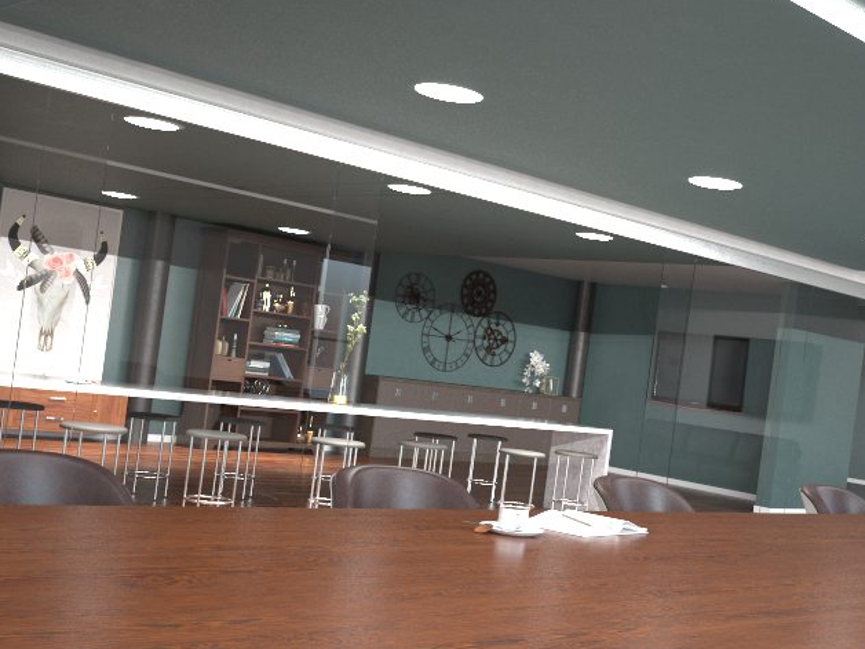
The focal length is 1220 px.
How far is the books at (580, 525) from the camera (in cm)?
297.2
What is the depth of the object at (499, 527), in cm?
268.7
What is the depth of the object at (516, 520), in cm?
272.2
